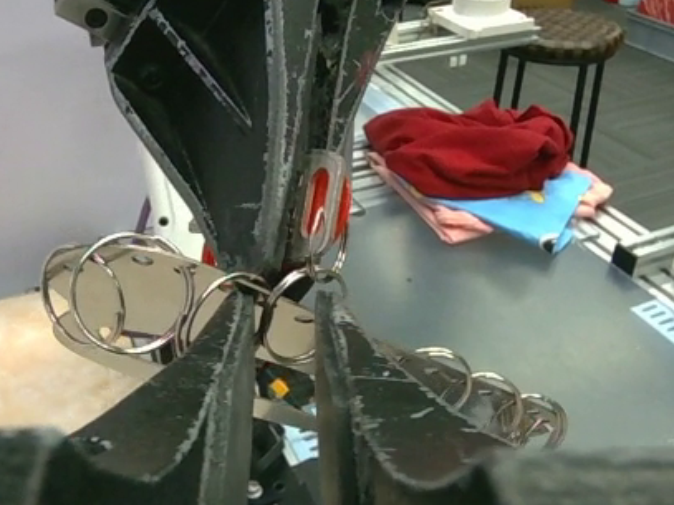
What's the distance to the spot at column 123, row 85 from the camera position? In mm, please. 183
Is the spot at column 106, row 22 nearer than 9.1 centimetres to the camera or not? No
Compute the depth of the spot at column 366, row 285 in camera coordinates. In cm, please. 75.5
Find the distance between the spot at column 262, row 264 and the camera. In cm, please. 15.0
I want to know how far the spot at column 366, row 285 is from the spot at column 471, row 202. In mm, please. 172
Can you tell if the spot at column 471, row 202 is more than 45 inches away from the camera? No
